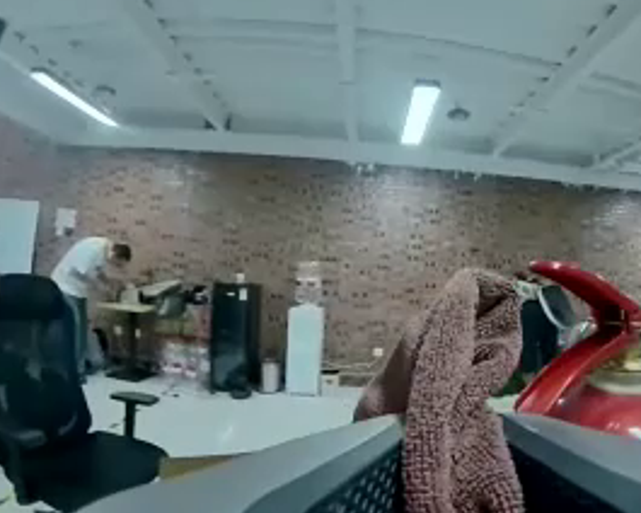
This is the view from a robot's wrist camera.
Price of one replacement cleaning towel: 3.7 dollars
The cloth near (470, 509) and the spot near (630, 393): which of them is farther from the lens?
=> The spot near (630, 393).
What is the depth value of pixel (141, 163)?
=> Approximately 14.2ft.
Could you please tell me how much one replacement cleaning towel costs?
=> One replacement cleaning towel costs 3.7 dollars.
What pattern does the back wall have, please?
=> A brick pattern
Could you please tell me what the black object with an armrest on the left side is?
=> It is an office chair.
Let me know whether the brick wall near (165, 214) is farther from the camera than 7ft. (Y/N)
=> Y.
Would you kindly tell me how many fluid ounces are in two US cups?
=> 16 US fluid ounces
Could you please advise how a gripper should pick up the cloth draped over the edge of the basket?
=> Please pinch a fold near the top of the cloth and lift it slowly so that it doesn't snag on the basket.
